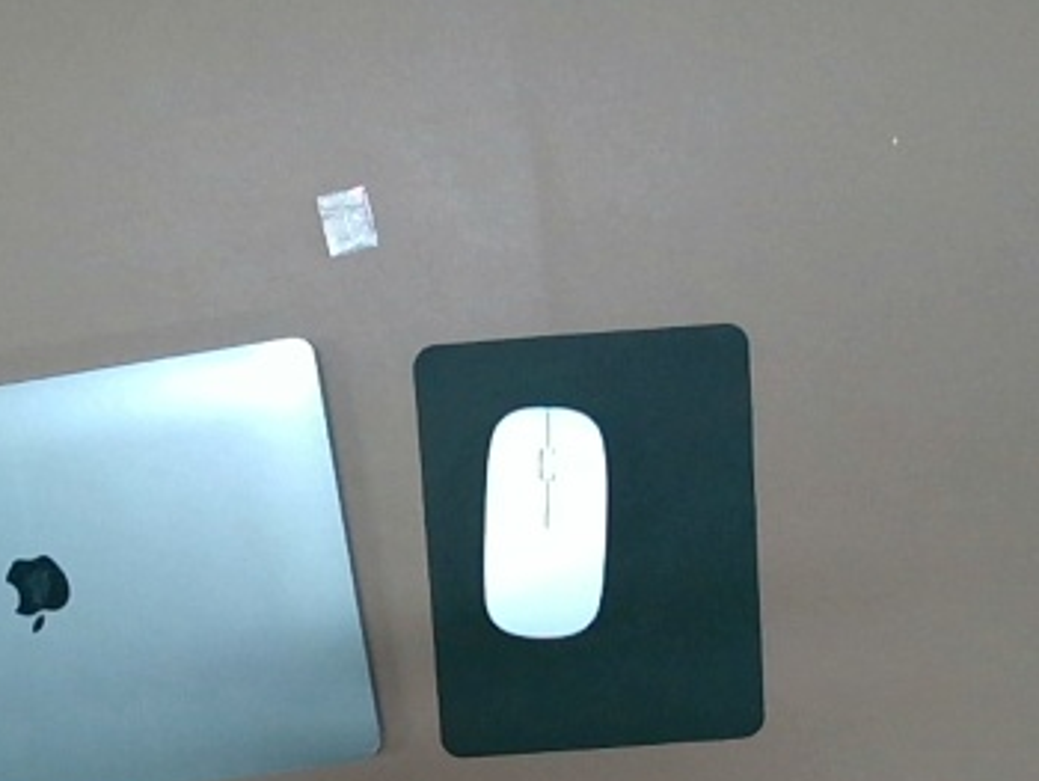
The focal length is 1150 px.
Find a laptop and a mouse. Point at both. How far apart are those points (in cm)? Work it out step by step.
Laptop: at (69, 589), depth ≈ 56.5 cm
Mouse: at (544, 494), depth ≈ 56.7 cm
Gap across the image ≈ 23.8 cm
Depth gap = 56.7 - 56.5 = 0.2 cm
Total distance = √(gap across the image² + depth gap²) = √(23.8² + 0.2²) = 23.8 cm
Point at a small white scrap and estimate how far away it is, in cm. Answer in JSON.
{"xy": [345, 218], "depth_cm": 55.5}
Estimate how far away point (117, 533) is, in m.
0.562
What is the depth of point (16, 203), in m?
0.556
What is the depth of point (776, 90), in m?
0.546
